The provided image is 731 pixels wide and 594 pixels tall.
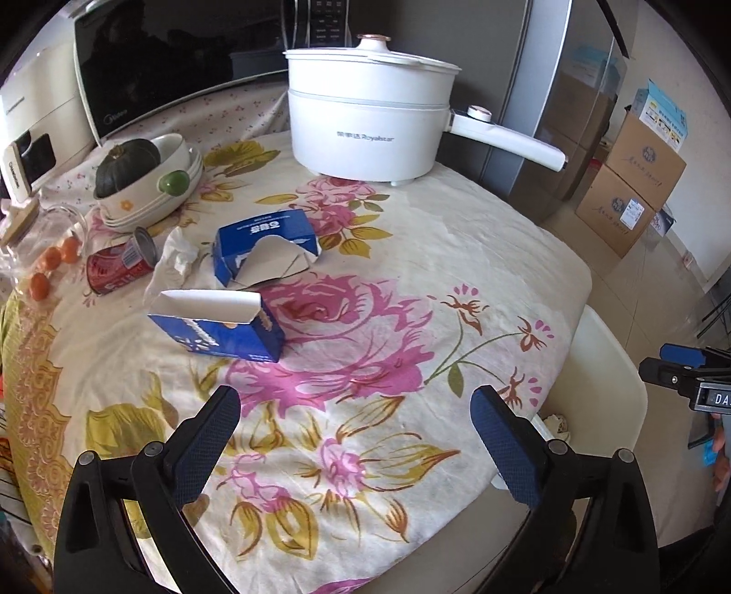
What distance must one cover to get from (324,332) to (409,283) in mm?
90

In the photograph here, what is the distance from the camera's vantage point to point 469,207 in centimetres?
33.6

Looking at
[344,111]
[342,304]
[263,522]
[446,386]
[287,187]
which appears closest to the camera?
[263,522]

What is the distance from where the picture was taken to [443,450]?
165 millimetres

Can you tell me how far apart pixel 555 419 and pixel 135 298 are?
647 mm

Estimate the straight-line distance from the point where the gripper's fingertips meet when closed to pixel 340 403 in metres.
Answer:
0.061

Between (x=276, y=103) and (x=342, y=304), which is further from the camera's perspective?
(x=276, y=103)

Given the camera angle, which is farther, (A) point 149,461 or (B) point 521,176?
(B) point 521,176

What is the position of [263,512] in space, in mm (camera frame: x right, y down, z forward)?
(-62, 136, 143)

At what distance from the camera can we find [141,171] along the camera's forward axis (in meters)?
0.238

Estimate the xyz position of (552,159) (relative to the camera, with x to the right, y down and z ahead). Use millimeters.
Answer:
(301, -231, 310)

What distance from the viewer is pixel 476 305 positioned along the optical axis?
0.239 m

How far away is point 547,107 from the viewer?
0.290 meters

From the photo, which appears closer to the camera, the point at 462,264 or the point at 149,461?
the point at 149,461

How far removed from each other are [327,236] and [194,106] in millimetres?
356

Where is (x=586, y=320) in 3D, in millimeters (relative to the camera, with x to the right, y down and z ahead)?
(348, 18, 320)

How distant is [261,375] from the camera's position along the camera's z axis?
19.9cm

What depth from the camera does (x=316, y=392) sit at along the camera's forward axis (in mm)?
187

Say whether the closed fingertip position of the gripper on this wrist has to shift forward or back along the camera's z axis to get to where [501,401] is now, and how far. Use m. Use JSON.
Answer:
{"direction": "back", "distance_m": 0.039}

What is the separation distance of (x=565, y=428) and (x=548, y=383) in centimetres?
33.8

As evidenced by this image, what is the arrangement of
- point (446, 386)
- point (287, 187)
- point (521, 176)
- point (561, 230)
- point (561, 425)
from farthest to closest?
point (561, 230), point (521, 176), point (561, 425), point (287, 187), point (446, 386)

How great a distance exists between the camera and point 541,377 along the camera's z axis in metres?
0.197

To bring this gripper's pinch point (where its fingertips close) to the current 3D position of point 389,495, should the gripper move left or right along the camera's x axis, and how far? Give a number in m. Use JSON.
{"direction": "right", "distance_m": 0.020}

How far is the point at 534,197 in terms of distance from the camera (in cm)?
56.3

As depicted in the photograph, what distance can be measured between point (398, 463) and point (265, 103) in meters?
0.575

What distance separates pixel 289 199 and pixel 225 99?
10.65 inches

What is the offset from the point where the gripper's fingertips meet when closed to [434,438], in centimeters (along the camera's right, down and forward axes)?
(5.2, 5.3, 3.9)
